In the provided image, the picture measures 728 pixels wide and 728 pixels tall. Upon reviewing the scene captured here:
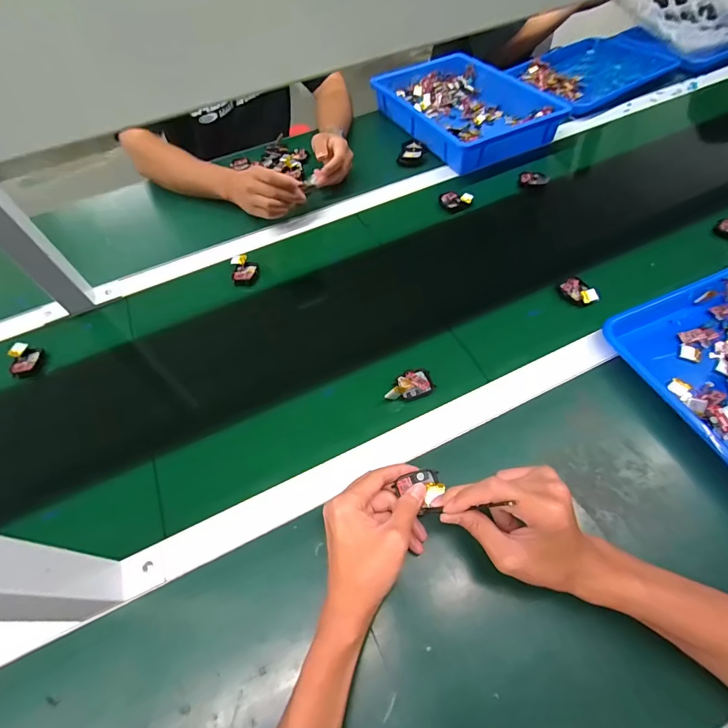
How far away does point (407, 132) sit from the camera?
31.49 inches

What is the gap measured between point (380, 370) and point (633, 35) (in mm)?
1160

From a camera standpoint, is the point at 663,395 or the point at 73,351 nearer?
the point at 663,395

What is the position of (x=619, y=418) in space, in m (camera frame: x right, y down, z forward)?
(0.292, 0.062, 0.441)

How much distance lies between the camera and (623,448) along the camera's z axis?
1.385ft

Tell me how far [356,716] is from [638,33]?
4.827ft

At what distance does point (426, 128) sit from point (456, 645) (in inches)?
32.07

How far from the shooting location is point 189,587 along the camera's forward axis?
388 millimetres

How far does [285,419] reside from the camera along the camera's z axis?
0.50 meters

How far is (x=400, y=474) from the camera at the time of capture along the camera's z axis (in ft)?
1.26

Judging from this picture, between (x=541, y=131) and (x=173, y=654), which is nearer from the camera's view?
(x=173, y=654)

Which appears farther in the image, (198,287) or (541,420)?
(198,287)

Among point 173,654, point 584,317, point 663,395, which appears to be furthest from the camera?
point 584,317

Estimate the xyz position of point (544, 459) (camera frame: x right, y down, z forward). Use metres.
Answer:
(0.197, 0.104, 0.421)

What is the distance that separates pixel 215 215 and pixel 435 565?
79.4cm

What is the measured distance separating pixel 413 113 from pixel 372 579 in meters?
0.81

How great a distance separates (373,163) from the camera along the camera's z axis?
2.506 feet

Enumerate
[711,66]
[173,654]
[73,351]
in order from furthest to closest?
[711,66] → [73,351] → [173,654]

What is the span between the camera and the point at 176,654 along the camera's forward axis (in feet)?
1.20

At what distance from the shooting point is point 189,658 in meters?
0.36

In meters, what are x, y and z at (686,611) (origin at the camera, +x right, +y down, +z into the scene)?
(0.250, 0.191, 0.298)

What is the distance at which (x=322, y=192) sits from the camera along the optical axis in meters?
0.73

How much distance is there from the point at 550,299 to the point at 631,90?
2.099ft
